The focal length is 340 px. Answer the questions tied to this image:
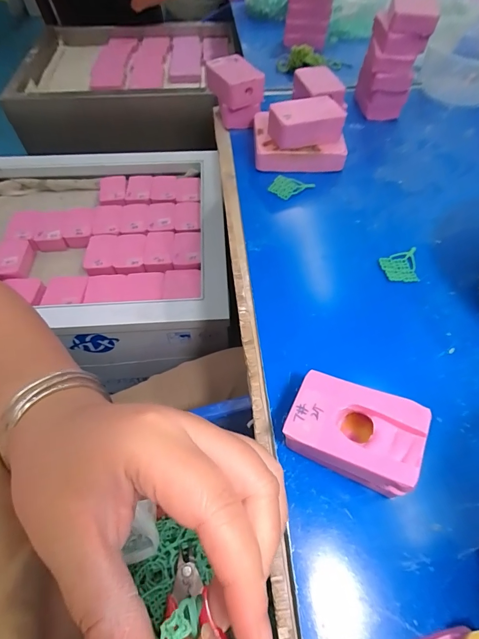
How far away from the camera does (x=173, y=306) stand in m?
0.47

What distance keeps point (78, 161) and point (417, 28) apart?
1.908 ft

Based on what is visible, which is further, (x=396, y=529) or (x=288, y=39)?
(x=288, y=39)

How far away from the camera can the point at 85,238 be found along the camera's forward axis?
0.56 meters

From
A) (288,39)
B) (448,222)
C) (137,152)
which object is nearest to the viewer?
(448,222)

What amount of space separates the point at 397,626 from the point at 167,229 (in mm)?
545

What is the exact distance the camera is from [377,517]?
0.19 m

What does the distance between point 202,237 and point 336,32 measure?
1.383ft

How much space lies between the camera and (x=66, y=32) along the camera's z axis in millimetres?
833

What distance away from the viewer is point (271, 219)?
331 millimetres

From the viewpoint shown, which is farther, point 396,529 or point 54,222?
point 54,222

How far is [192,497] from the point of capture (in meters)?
0.11

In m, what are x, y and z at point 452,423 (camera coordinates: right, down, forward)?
(0.141, 0.069, 0.222)

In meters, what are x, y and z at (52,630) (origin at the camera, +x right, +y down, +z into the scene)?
(-0.088, 0.147, 0.159)

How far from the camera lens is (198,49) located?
0.86m

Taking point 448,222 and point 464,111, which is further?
point 464,111

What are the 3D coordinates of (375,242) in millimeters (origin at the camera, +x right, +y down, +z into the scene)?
(126, -71, 312)

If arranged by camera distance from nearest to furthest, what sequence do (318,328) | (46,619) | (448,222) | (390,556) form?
(46,619) → (390,556) → (318,328) → (448,222)

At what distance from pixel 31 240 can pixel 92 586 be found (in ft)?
1.90

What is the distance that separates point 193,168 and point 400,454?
2.053 feet

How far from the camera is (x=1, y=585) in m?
0.15

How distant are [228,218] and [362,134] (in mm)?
223

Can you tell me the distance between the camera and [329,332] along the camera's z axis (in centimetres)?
26.1
